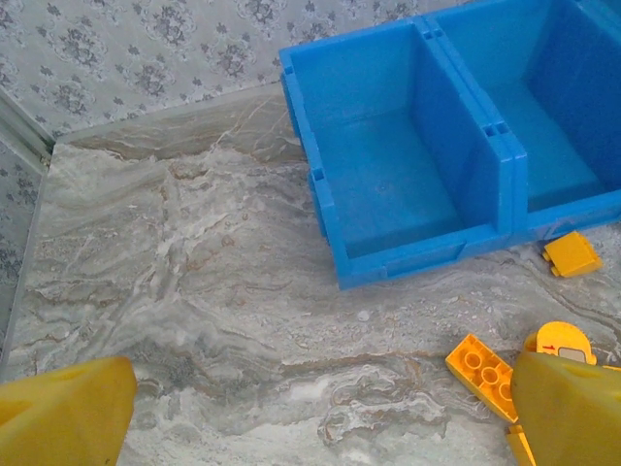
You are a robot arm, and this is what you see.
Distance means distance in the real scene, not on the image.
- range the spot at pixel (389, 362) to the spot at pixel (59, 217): 16.6in.
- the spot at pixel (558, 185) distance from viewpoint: 15.5in.
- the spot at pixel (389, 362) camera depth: 13.1in.
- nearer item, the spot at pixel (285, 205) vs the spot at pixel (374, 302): The spot at pixel (374, 302).
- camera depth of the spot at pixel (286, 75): 14.7in.
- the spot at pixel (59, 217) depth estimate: 18.2in.
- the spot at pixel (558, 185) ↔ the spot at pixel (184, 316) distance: 16.0in.
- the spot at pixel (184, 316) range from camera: 14.9in.
